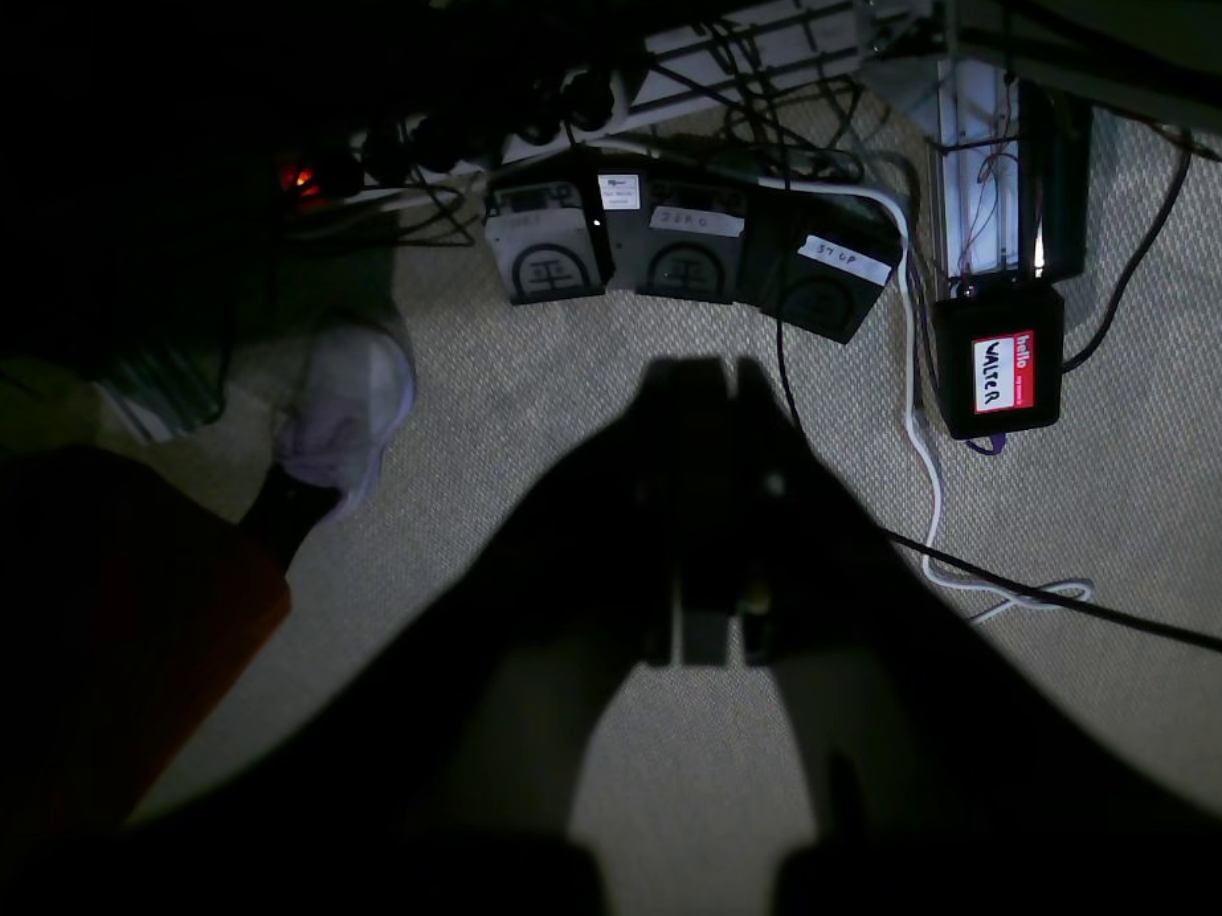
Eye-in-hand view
<question>Teleop here, how wide is the labelled black box near column 1001, row 366 so I can set the jaws? Roughly is fine.</question>
<answer>11 centimetres.</answer>
<question>Find the distance between the labelled black box near column 1001, row 366 and the camera. Roughly is fine.</question>
<answer>66 centimetres.</answer>
